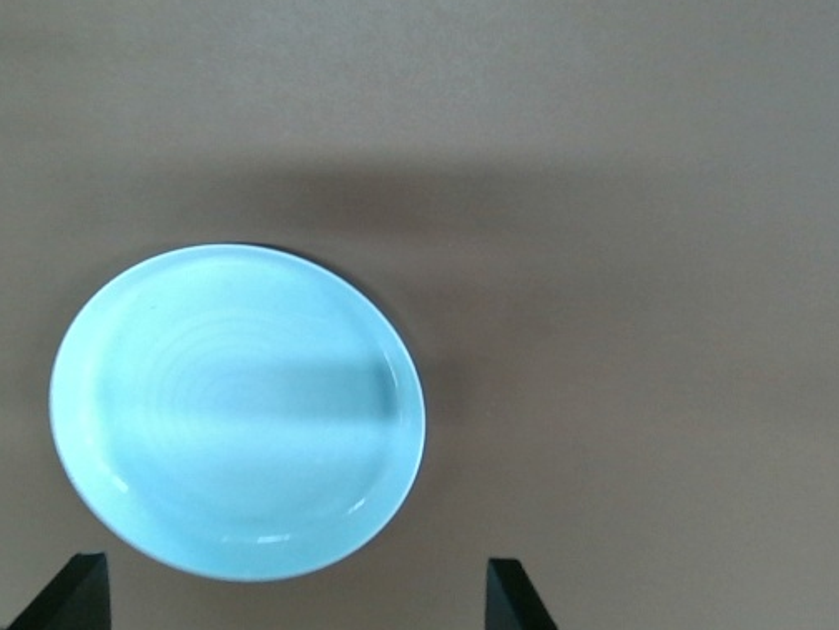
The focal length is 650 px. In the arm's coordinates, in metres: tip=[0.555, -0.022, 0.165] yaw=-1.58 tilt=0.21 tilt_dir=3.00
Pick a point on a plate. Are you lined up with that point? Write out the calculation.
Plate: pixel (238, 411)
Going straight down, the gripper lands at: (330, 353)
Offset right in the image ≈ -0.049 m
Offset up in the image ≈ -0.032 m
Image right, in the arm's axes = (cos(yaw), sin(yaw)) = (cos(-1.58), sin(-1.58)) = (-0.009, -1.000)
Image up, in the arm's axes = (-sin(yaw), cos(yaw)) = (1.000, -0.009)
Move = offset right × image right + offset up × image up = -0.049 × (-0.009, -1.000) + (-0.032) × (1.000, -0.009) = (-0.032, 0.049) m
Target = tip + move = (0.555, -0.022) + (-0.032, 0.049) = (0.523, 0.027) m
Length of the move = √((-0.032)² + 0.049²) = 0.059 m
Lined up (within 0.02 m)? 0.059 ≥ 0.02, so no
